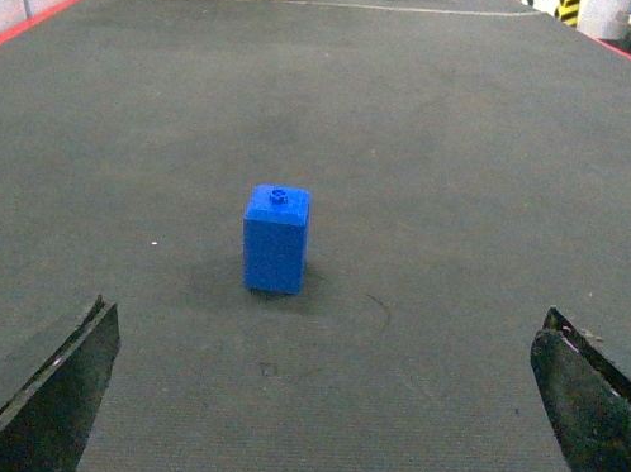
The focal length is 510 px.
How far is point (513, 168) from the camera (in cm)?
60.8
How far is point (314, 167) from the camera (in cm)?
58.4
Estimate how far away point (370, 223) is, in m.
0.491
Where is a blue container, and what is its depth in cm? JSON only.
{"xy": [275, 218], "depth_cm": 36.9}
